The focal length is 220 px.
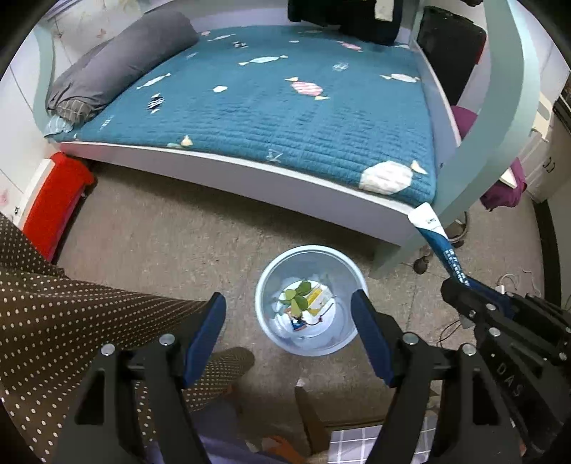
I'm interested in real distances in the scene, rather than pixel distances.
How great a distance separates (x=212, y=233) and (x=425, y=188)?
28.37 inches

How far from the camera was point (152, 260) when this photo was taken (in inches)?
30.32

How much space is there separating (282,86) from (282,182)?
0.309m

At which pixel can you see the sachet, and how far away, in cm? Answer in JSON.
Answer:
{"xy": [443, 246], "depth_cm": 13.3}

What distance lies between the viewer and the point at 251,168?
1.396ft

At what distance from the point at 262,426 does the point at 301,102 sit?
3.187ft

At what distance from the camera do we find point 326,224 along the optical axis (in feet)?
2.665

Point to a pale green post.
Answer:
[475, 171]

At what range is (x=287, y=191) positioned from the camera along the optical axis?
45.9 centimetres

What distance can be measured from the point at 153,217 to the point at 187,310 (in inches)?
23.23

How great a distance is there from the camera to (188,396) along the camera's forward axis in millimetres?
218

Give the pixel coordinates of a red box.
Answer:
[53, 203]

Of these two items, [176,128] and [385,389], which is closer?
[176,128]

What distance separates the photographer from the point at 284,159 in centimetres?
39.7

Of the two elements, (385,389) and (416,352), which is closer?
(416,352)

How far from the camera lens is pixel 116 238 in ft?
2.667

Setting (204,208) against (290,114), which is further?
(204,208)

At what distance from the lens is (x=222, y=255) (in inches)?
30.49

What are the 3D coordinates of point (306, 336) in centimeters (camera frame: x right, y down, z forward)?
(5.7, 31.2, 64.9)

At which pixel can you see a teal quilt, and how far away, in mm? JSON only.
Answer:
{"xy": [285, 117], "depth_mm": 432}

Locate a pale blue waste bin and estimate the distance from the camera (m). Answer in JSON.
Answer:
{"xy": [310, 250], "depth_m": 0.501}

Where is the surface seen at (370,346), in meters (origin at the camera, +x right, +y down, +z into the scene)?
(0.037, 0.048, 0.085)

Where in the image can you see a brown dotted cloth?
(71, 321)
